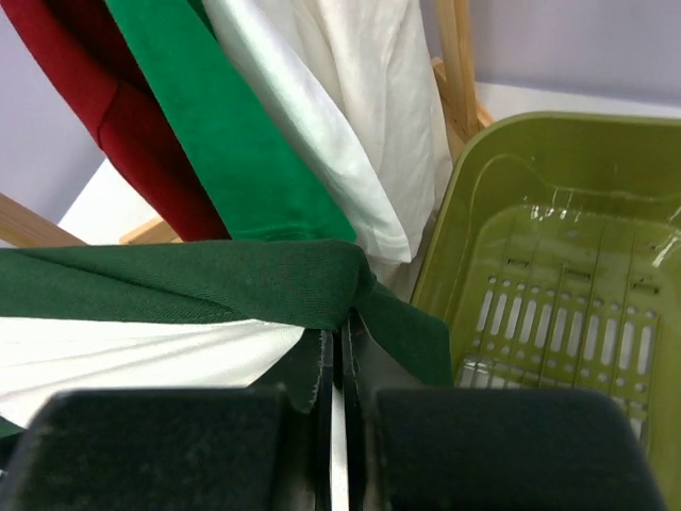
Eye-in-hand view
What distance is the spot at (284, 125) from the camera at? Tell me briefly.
Approximately 21.0cm.

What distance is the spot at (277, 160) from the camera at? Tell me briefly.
Approximately 21.4cm.

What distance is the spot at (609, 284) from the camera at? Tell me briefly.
Approximately 44.9cm.

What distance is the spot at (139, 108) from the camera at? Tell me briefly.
Approximately 20.7cm.

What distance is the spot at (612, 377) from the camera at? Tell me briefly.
Approximately 41.5cm.

